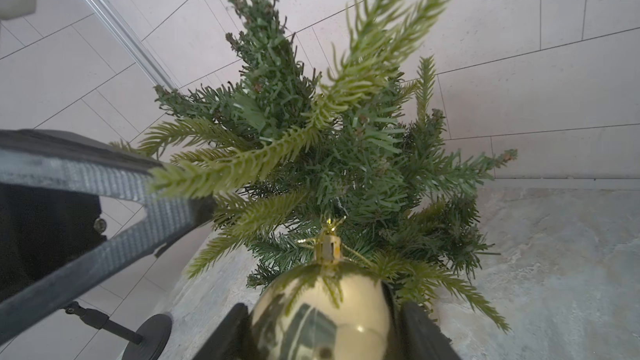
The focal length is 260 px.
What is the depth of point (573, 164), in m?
0.403
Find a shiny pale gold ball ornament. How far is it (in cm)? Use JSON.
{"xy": [322, 323], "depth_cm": 7.2}
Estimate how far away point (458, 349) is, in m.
0.325
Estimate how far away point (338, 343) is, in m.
0.070
